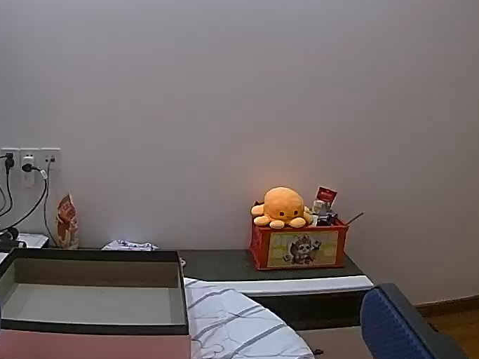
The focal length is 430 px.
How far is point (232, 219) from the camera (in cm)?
166.3
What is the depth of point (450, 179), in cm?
163.4
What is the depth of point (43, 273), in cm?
68.1
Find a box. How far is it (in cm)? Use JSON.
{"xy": [277, 248], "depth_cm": 145.2}
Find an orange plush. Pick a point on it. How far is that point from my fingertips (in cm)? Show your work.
Where the fingertips would meet: at (180, 284), depth: about 12.9 cm
Orange plush: at (281, 210), depth: about 144.1 cm
Ahead = object depth - fingertip depth = 144.1 - 12.9 = 131.2 cm
Right of the fingertips: about 35.4 cm
Down from the fingertips: about 11.9 cm
Total distance = sqrt(ahead^2 + right^2 + down^2) = sqrt(131.2^2 + 35.4^2 + 11.9^2) = 136.4 cm
